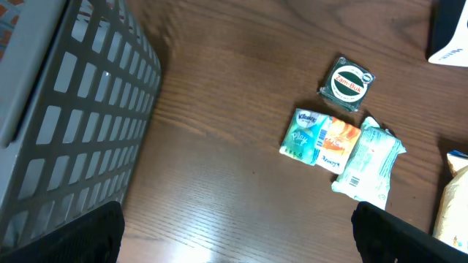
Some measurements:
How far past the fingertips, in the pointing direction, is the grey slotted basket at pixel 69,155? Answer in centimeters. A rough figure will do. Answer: Around 9 cm to go.
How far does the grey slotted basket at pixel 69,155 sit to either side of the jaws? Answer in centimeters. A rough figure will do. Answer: 13 cm left to line up with the grey slotted basket at pixel 69,155.
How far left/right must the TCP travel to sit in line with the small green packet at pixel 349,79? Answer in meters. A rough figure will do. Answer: Just about 0.17 m right.
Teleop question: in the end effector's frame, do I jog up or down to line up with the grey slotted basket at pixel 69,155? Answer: To aim directly at the grey slotted basket at pixel 69,155, the end effector must shift, in its own frame, down.
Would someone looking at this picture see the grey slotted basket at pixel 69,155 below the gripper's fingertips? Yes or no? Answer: No.
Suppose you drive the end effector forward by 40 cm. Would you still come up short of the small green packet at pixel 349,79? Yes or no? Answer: No
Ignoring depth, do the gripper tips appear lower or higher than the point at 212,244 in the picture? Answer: The gripper tips are higher in the picture.
